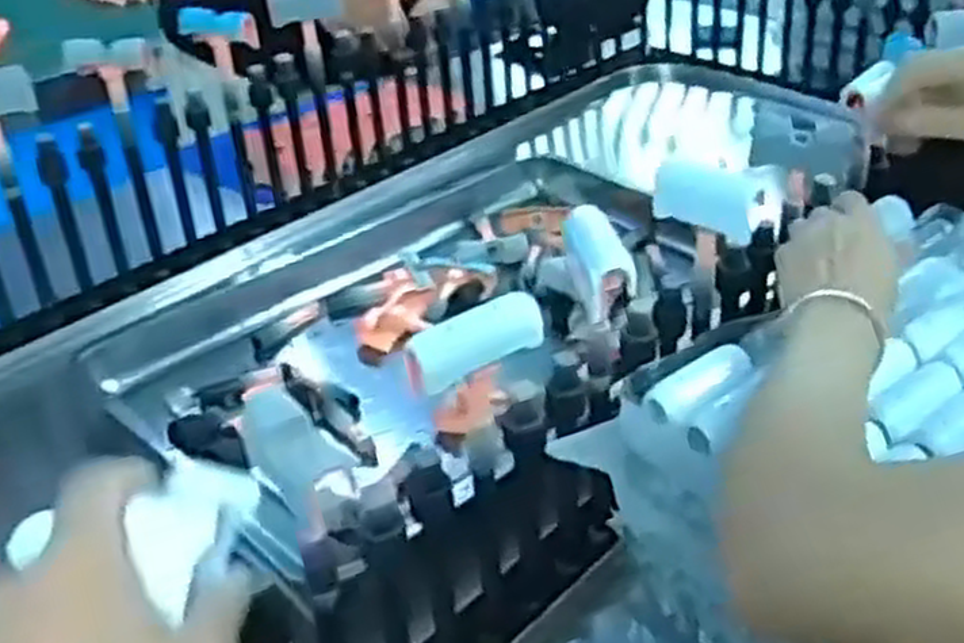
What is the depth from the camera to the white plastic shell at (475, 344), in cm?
56.9
